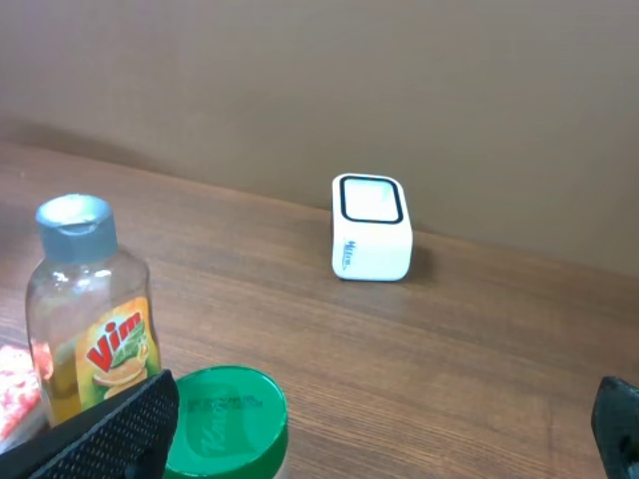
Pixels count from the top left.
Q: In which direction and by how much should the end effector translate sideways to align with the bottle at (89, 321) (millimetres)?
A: left 149 mm
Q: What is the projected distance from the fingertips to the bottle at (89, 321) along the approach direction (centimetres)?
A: 10.5 cm
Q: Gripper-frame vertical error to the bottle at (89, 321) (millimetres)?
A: down 56 mm
